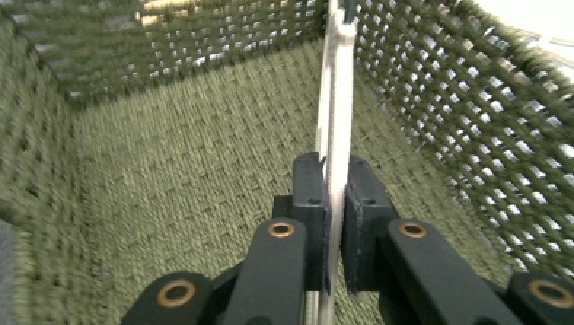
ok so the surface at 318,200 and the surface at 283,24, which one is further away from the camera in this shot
surface at 283,24
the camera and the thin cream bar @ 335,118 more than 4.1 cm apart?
Yes
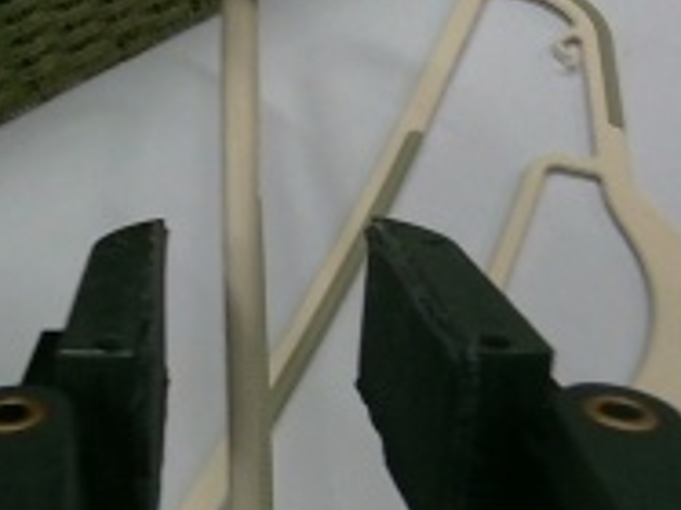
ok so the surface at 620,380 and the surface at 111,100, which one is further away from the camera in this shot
surface at 111,100
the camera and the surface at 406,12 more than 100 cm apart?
No
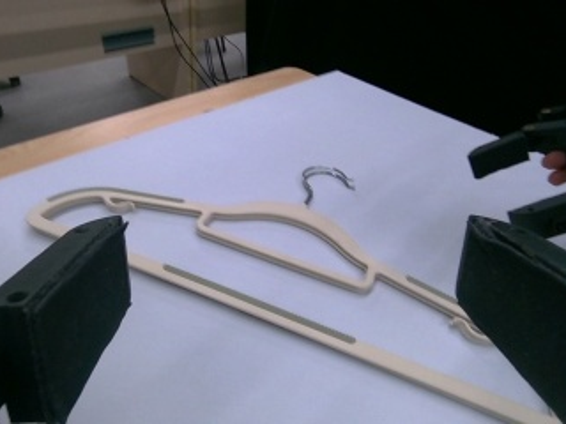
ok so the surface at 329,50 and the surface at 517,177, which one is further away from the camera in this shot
surface at 329,50
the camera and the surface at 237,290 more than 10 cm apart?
Yes
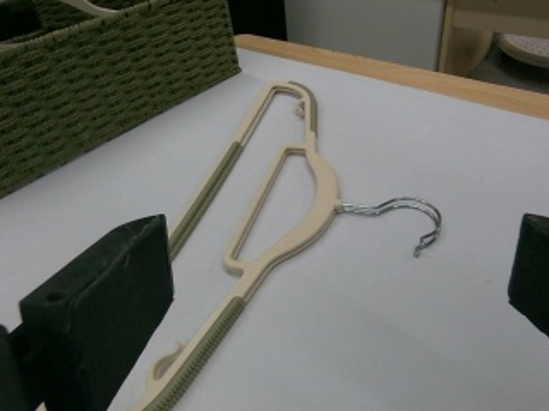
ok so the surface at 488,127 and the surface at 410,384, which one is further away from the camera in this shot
surface at 488,127
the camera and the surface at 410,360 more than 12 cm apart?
Yes
